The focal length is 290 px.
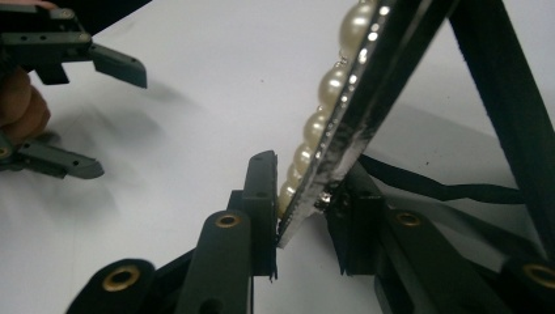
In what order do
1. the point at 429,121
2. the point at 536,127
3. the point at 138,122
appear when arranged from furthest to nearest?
the point at 138,122
the point at 429,121
the point at 536,127

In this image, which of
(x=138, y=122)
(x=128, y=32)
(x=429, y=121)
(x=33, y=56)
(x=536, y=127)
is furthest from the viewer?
(x=128, y=32)

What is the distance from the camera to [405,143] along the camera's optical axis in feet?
0.539

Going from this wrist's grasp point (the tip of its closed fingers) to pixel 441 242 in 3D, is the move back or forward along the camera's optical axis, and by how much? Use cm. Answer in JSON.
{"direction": "back", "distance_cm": 5.2}

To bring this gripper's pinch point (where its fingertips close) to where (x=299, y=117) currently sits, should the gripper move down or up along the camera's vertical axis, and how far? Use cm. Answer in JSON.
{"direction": "up", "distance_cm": 3.4}

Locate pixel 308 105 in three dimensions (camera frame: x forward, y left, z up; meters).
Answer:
(0.203, -0.022, 0.037)

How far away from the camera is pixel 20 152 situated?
16.7 cm

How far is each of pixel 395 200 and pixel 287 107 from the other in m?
0.103

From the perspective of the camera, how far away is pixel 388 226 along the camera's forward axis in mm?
68

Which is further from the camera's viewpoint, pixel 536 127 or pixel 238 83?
pixel 238 83

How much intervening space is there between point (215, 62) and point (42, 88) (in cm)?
21.8

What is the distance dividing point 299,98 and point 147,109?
0.137 m

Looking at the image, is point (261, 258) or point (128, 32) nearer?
point (261, 258)

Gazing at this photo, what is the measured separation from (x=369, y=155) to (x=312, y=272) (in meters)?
0.074

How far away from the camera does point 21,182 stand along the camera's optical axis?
9.02 inches

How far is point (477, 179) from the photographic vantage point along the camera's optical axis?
0.141 m

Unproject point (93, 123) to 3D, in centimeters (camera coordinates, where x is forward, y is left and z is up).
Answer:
(25.8, 16.7, 3.0)

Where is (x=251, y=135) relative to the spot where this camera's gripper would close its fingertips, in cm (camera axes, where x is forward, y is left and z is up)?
(8.7, 2.6, 2.1)

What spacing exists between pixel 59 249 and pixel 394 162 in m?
0.212

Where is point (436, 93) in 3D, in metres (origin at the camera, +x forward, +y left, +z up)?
(0.180, -0.102, 0.040)

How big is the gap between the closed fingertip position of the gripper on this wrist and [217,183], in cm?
8.3

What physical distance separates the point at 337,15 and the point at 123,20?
12.13 inches

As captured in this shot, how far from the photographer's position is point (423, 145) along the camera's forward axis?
6.30 inches

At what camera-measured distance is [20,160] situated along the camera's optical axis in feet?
0.559

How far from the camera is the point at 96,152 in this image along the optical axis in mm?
231

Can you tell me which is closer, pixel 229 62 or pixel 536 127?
pixel 536 127

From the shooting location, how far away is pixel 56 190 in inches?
8.40
